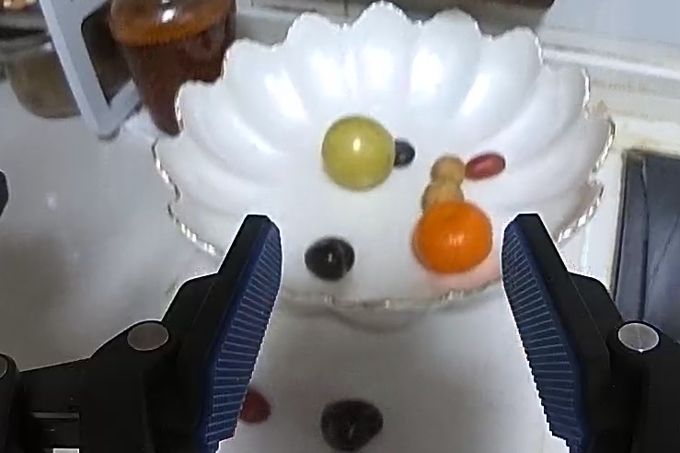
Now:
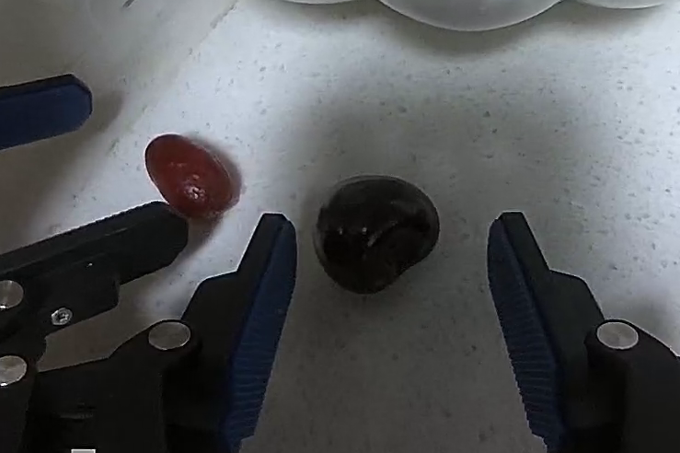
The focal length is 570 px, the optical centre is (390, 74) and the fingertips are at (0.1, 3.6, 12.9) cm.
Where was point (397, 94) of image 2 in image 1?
[349, 351]
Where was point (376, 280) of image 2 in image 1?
[353, 444]
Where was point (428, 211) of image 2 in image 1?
[375, 412]
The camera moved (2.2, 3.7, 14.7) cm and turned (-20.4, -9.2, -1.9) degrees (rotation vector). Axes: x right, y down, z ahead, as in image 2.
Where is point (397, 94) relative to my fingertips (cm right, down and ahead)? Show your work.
Same point in image 1: (349, 351)
Lens distortion: too large to triangulate
Depth ≈ 17.1 cm
Right of the camera = (x - centre x) * depth / focal length = (397 - 390) * 17.1 / 570 = 0.2 cm
Down from the camera = (y - centre y) * depth / focal length = (94 - 74) * 17.1 / 570 = 0.6 cm
From the fingertips = (right, down, depth) - fingertips = (0.2, 0.6, 17.1) - (0.1, 3.6, 12.9) = (0.1, -3.0, 4.2) cm
Would the fingertips close on that exact spot? no
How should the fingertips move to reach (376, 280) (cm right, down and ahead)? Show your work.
Same point in image 1: (353, 444)
Lens distortion: too large to triangulate
Depth ≈ 12.3 cm
Right of the camera ≈ -0.3 cm
Down from the camera ≈ 4.7 cm
From the fingertips = (right, down, depth) - fingertips = (-0.3, 4.7, 12.3) - (0.1, 3.6, 12.9) = (-0.4, 1.1, -0.6) cm
Would the fingertips close on that exact spot? yes
